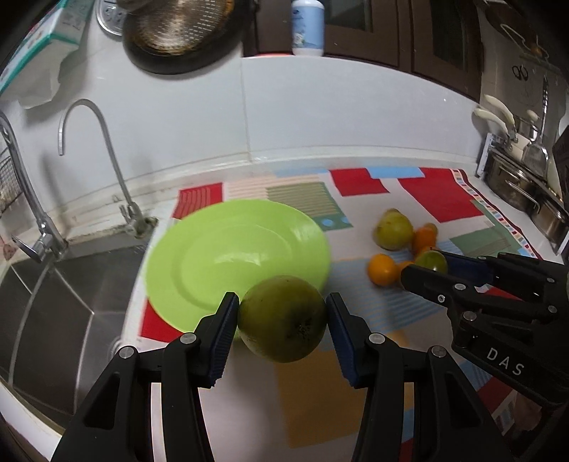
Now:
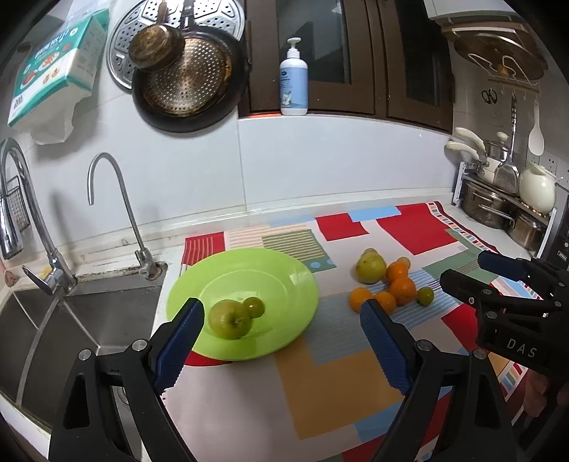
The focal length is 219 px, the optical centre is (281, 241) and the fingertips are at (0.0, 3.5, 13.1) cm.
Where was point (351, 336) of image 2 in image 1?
[369, 314]
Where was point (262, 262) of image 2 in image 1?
[264, 216]
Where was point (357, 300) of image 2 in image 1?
[376, 268]
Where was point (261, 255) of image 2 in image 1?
[262, 208]
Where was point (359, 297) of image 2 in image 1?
[379, 265]
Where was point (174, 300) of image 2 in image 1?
[156, 259]
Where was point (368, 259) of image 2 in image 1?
[392, 220]
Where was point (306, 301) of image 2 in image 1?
[315, 265]
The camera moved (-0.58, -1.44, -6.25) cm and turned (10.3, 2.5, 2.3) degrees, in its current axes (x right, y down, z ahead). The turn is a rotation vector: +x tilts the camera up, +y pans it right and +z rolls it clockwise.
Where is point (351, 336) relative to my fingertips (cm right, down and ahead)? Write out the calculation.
Match in image 1: (369, 314)
Lens distortion: too large to triangulate
Depth by eye ≈ 24.8 cm
Right of the camera ≈ 8.8 cm
Down from the camera ≈ 12.0 cm
Offset = (right, down, depth) - fingertips = (8.8, 12.0, 24.8) - (0.0, 3.5, 13.1) = (8.8, 8.5, 11.7) cm
If I closed now, would that point be between the fingertips? no
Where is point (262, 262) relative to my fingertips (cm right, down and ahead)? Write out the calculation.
Match in image 1: (264, 216)
Lens distortion: small
Without the rotation = (264, 216) rotated by (-10.3, -2.5, -2.3) degrees = (254, 256)
Shift in x = 254 - 262 = -8 px, too small to triangulate
Depth by eye ≈ 37.2 cm
Right of the camera = (x - centre x) × depth / focal length = (262 - 281) × 37.2 / 219 = -3.2 cm
Down from the camera = (y - centre y) × depth / focal length = (262 - 241) × 37.2 / 219 = 3.6 cm
Offset = (right, down, depth) - fingertips = (-3.2, 3.6, 37.2) - (0.0, 3.5, 13.1) = (-3.2, 0.1, 24.1) cm
If I closed now, would that point be between the fingertips? no
